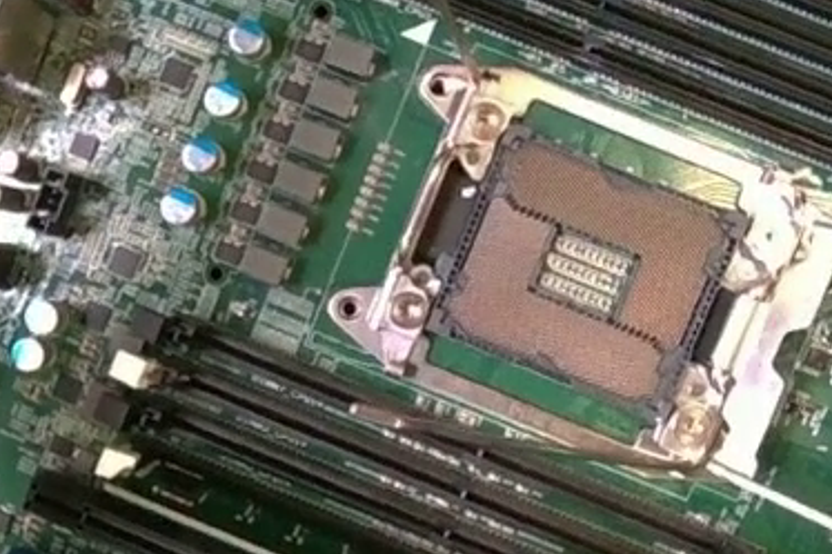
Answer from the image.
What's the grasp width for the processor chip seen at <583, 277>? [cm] 5.8 cm
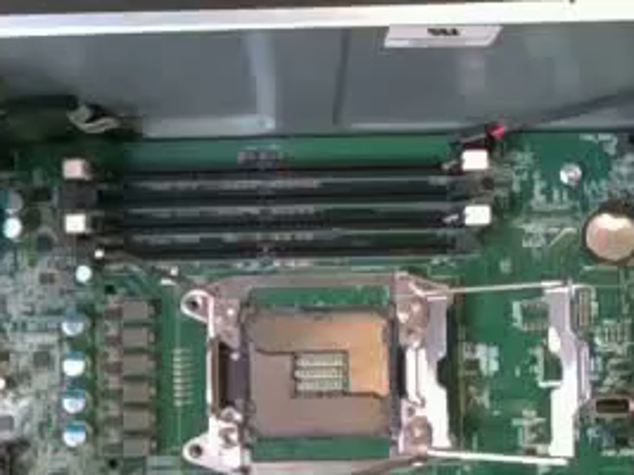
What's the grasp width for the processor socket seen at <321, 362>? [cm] 8.7 cm
